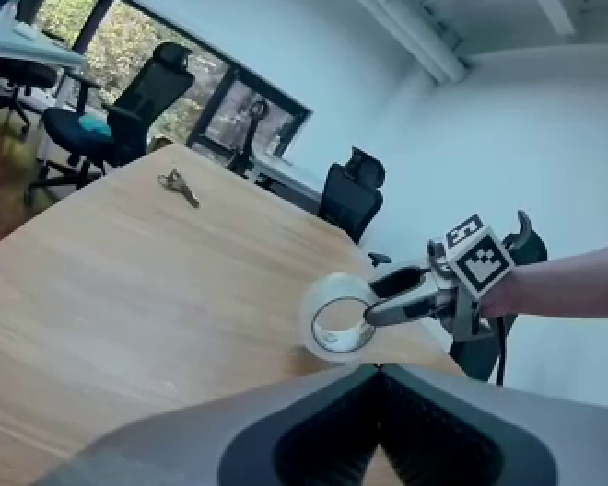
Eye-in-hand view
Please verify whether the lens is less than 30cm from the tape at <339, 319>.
no

